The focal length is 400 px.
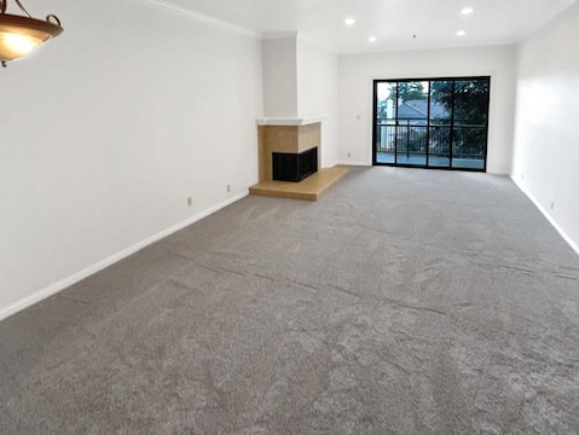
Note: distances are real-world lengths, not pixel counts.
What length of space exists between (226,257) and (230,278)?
0.48 metres

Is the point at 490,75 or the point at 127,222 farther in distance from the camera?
the point at 490,75

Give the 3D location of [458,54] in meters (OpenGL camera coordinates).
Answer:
(3.34, 3.21, -7.72)

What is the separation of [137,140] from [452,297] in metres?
3.27

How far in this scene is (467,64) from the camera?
771 centimetres

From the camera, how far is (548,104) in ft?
16.4

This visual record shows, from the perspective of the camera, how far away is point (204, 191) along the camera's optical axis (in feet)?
17.6

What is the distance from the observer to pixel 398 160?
9.15 meters

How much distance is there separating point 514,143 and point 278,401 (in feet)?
24.0

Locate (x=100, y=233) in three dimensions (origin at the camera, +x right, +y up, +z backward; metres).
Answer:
(-1.74, -0.14, -3.79)

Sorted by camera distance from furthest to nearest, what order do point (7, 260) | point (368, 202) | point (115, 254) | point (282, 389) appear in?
point (368, 202), point (115, 254), point (7, 260), point (282, 389)

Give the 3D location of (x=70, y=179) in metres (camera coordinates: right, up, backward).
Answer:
(-1.83, 0.32, -3.41)

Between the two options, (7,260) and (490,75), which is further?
(490,75)

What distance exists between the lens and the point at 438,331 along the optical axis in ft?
8.80

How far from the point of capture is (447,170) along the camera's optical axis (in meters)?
8.26

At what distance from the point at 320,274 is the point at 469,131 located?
20.9 feet

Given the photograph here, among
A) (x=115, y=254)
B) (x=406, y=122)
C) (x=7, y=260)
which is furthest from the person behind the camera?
(x=406, y=122)

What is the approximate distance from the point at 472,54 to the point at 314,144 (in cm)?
358

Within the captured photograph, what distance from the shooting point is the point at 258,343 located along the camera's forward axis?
8.57ft

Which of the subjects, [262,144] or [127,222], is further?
[262,144]

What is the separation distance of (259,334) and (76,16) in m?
2.94

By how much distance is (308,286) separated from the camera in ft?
11.0

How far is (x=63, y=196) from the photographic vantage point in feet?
11.0
